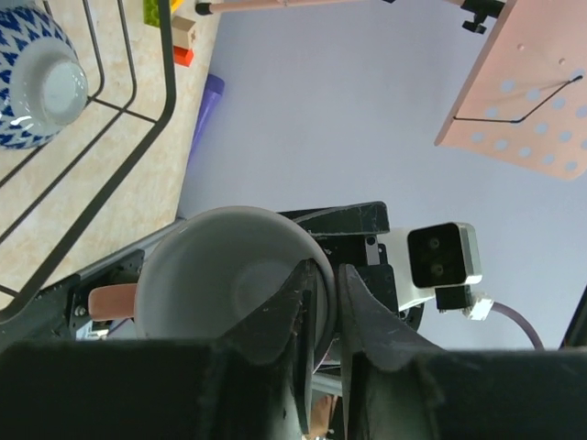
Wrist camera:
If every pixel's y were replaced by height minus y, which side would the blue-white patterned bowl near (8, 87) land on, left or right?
Left.
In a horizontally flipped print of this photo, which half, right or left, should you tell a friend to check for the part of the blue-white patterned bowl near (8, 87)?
Right.
